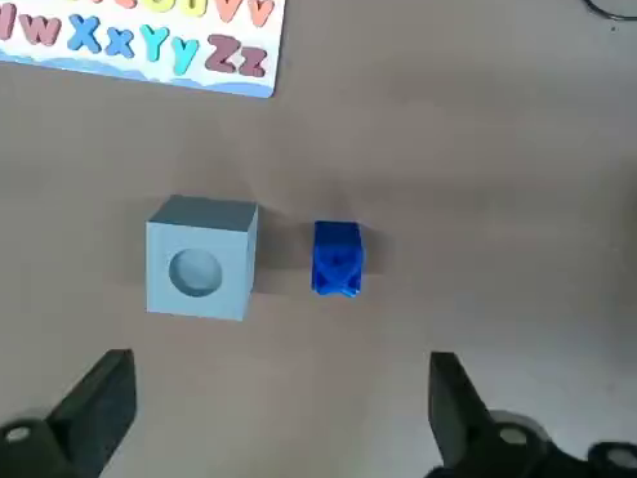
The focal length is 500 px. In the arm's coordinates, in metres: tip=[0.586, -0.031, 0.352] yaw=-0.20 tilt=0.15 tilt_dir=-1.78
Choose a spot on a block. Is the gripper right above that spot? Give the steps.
Block: at (201, 276)
Going straight down, the gripper lands at: (309, 149)
Error right in the picture: about -0.101 m
Error up in the picture: about -0.108 m
Picture right, in the arm's axes = (cos(yaw), sin(yaw)) = (cos(-0.20), sin(-0.20)) = (0.980, -0.199)
Picture up, in the arm's axes = (-sin(yaw), cos(yaw)) = (0.199, 0.980)
Move = error right * picture right + error up * picture up = -0.101 * (0.980, -0.199) + (-0.108) * (0.199, 0.980) = (-0.120, -0.086) m
Target = tip + move = (0.586, -0.031) + (-0.120, -0.086) = (0.466, -0.117) m
Length of the move = sqrt((-0.120)^2 + (-0.086)^2) = 0.148 m
Lined up (within 0.02 m)? 0.148 >= 0.02, so no
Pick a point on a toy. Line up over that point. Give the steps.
Toy: at (335, 258)
Going straight down, the gripper lands at: (309, 149)
Error right in the picture: about 0.024 m
Error up in the picture: about -0.087 m
Picture right, in the arm's axes = (cos(yaw), sin(yaw)) = (cos(-0.20), sin(-0.20)) = (0.980, -0.199)
Picture up, in the arm's axes = (-sin(yaw), cos(yaw)) = (0.199, 0.980)
Move = error right * picture right + error up * picture up = 0.024 * (0.980, -0.199) + (-0.087) * (0.199, 0.980) = (0.006, -0.090) m
Target = tip + move = (0.586, -0.031) + (0.006, -0.090) = (0.592, -0.121) m
Length of the move = sqrt(0.006^2 + (-0.090)^2) = 0.090 m
Lined up before the move (within 0.02 m)? 0.090 >= 0.02, so no
